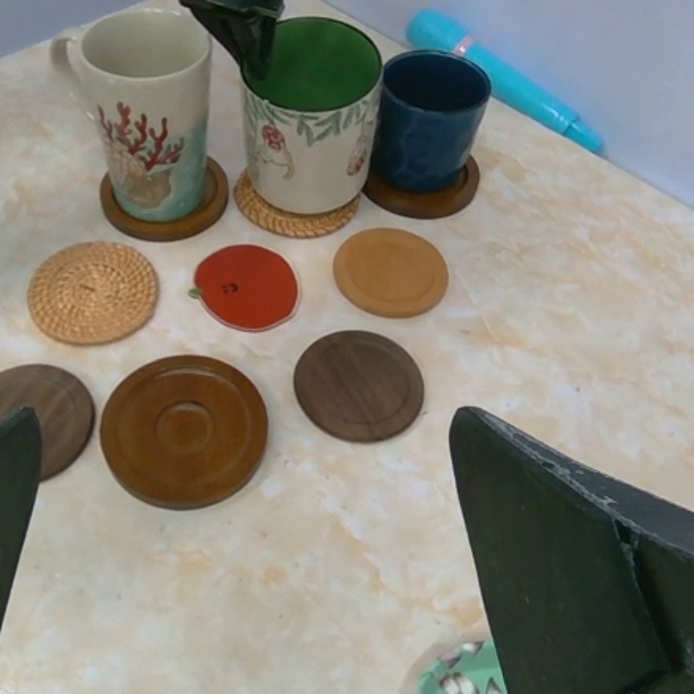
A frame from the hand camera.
What advance is still needed to bring the fingertips level with the woven coaster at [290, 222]? roughly 0.351 m
Straight-line distance, gripper fingertips to the cream coral-print cup? roughly 0.360 m
Give the horizontal offset in the image from the fingertips to the woven coaster. right 0.026 m
